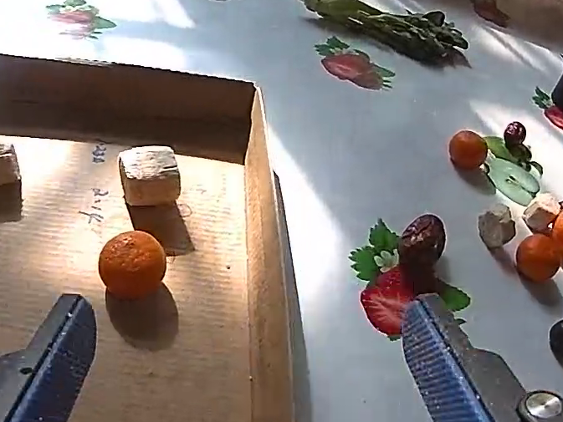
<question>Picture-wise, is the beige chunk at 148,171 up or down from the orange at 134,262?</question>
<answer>Up.</answer>
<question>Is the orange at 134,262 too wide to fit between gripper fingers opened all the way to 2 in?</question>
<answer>Nope.</answer>
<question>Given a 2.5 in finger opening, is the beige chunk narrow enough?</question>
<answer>Yep.</answer>
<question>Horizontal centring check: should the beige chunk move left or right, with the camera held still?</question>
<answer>Right.</answer>
